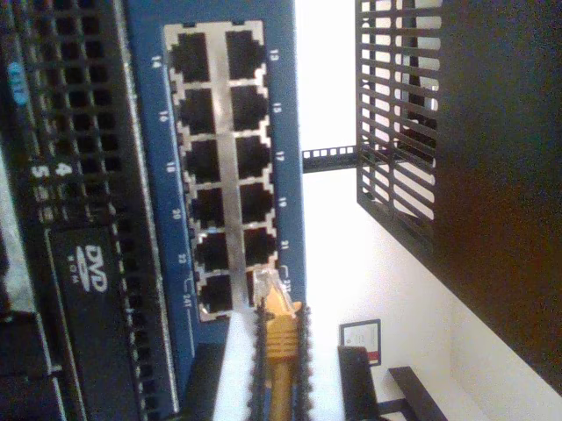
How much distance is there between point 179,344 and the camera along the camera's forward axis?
0.167 metres

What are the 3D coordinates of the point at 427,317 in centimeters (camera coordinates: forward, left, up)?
(472.2, -122.8, -95.5)

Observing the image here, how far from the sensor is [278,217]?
0.531 feet

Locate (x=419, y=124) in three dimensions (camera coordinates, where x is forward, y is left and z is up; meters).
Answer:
(0.445, -0.109, 0.070)

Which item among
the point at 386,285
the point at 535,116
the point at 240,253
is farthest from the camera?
the point at 386,285

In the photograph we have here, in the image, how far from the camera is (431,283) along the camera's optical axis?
461.8 centimetres

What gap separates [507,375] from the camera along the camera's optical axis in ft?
12.772

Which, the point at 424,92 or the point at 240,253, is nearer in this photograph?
the point at 240,253

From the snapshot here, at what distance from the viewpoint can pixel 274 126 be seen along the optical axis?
152mm

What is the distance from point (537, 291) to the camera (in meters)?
0.310

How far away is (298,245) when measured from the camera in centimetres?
16.6

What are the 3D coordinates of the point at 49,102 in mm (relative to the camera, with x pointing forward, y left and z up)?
(127, 56, 25)

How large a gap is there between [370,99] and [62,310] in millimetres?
487

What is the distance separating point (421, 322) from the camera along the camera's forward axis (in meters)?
4.723

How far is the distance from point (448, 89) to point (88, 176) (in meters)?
0.307

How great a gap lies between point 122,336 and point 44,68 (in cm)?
7.4

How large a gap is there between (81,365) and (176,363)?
0.029 meters

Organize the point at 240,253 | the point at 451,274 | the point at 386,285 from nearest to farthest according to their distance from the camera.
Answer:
the point at 240,253 → the point at 451,274 → the point at 386,285

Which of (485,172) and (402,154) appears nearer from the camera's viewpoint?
(485,172)

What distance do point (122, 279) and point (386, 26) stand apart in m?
0.414

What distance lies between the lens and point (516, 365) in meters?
3.774

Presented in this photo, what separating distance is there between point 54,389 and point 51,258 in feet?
0.130

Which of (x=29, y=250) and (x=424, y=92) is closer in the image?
(x=29, y=250)
